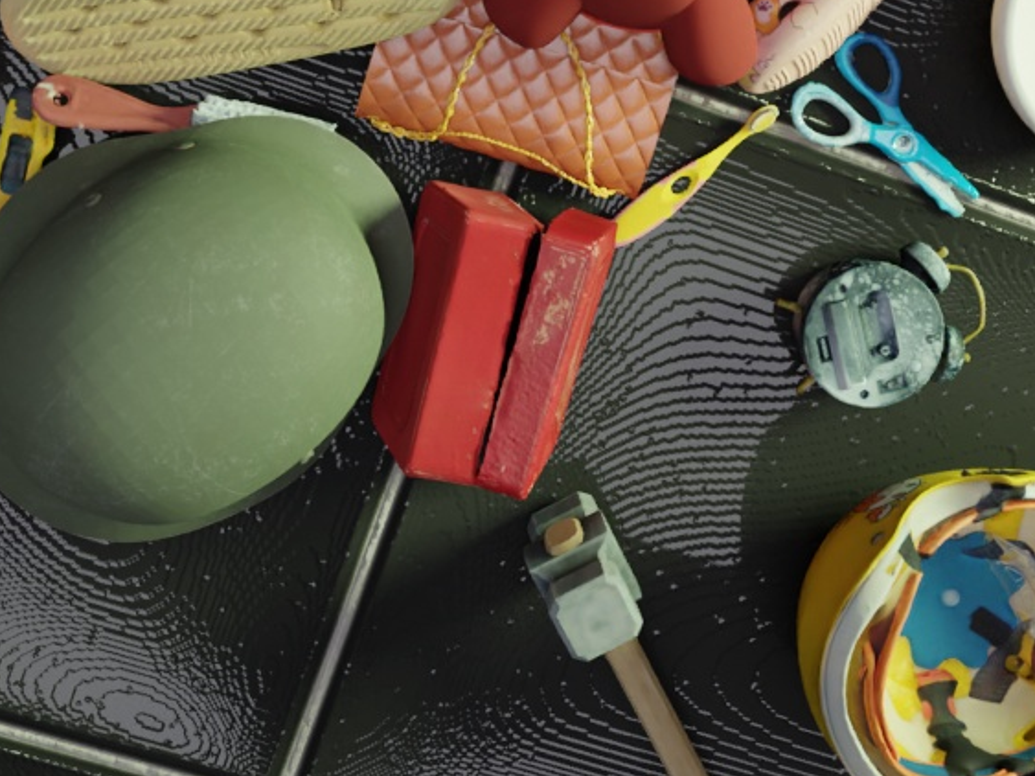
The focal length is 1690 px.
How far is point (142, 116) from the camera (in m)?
0.947
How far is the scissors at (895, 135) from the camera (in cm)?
104.9
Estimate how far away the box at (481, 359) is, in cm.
96.6
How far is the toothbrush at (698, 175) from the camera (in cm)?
103.1
